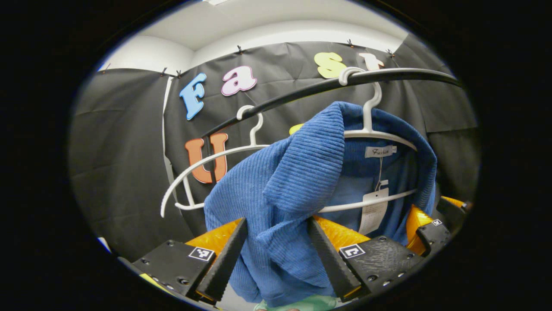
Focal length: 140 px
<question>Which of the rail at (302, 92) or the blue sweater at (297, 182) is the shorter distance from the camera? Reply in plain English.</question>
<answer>In the depth comparison of the rail at (302, 92) and the blue sweater at (297, 182), the closer one is the blue sweater.</answer>
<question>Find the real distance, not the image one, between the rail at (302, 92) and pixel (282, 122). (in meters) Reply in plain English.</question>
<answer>The estimated distance from pixel (282, 122) to the rail at (302, 92) is 0.463m.</answer>
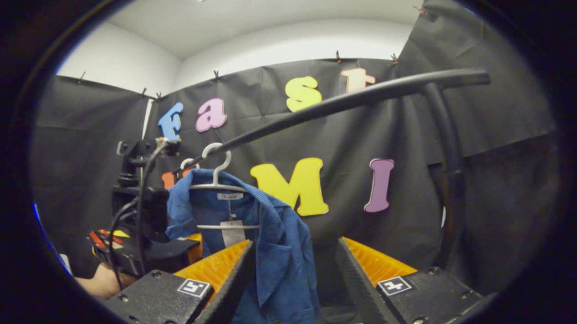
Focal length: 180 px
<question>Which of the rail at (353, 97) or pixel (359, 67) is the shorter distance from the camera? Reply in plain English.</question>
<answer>In the depth comparison of the rail at (353, 97) and pixel (359, 67), the closer one is the rail at (353, 97).</answer>
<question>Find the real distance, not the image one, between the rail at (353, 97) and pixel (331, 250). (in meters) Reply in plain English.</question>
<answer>The estimated distance from pixel (331, 250) to the rail at (353, 97) is 0.774m.</answer>
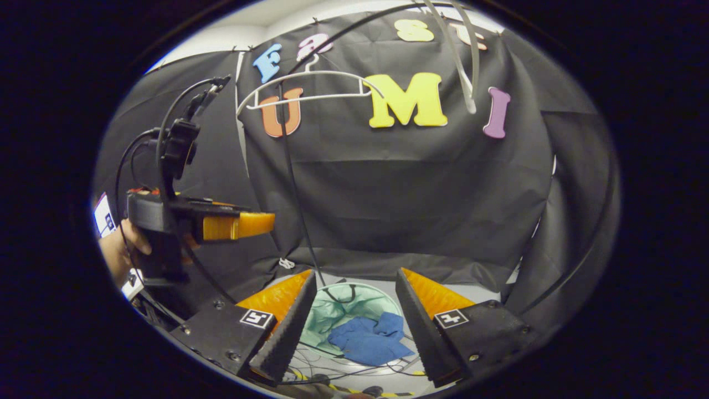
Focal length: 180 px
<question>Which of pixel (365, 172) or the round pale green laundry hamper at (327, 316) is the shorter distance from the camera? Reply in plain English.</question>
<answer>In the depth comparison of pixel (365, 172) and the round pale green laundry hamper at (327, 316), the closer one is the round pale green laundry hamper at (327, 316).</answer>
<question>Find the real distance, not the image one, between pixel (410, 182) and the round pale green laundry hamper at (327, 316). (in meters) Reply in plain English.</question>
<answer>The estimated distance from the round pale green laundry hamper at (327, 316) to pixel (410, 182) is 0.694m.</answer>
